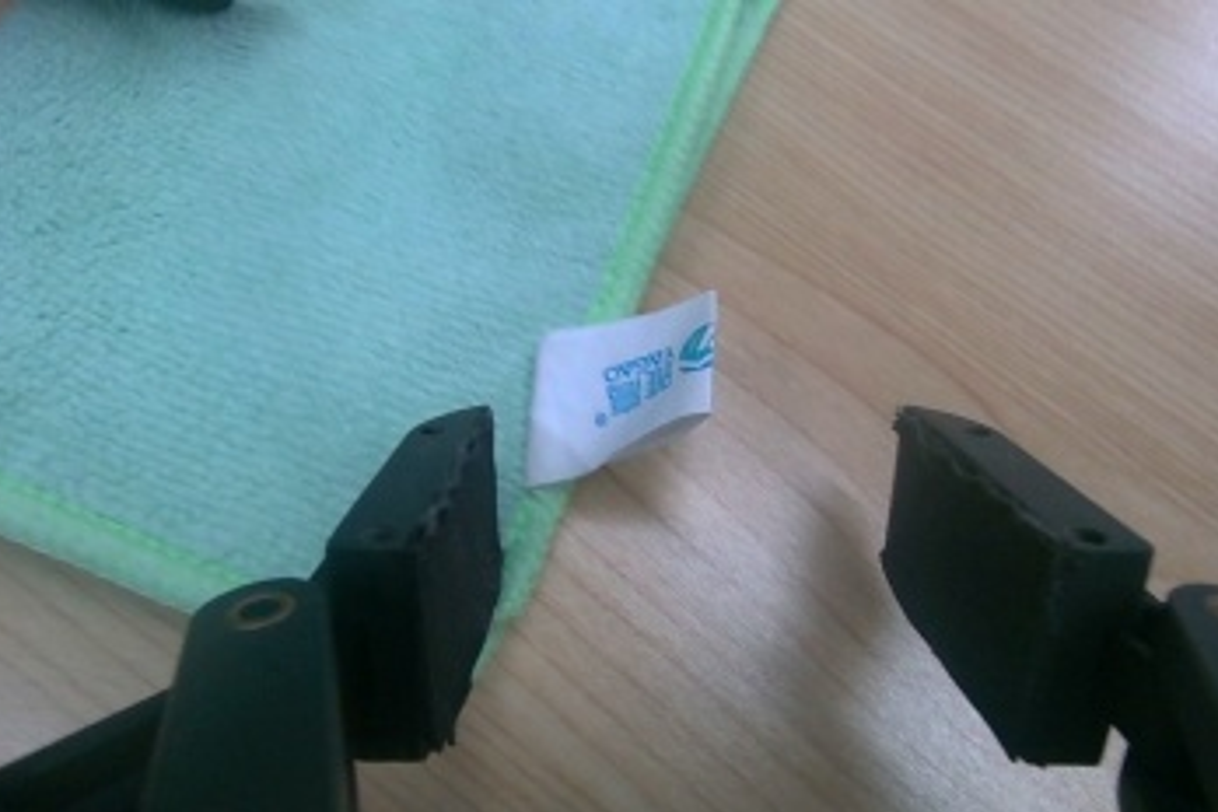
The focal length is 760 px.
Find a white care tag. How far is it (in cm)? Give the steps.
Pixel: (621, 390)
Edges: (534, 412), (710, 367)
Size in pixels = √((710 − 534)² + (412 − 367)²) = 182 px
Actual size ≈ 2.4 cm
Distance from the camera = focal length × actual size / size in pixels = 760 × 2.4 / 182 = 10.0 cm
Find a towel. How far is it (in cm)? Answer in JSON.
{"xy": [260, 215], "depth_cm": 11.7}
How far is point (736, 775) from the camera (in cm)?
10.4
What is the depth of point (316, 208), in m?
0.119
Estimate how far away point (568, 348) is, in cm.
10.5
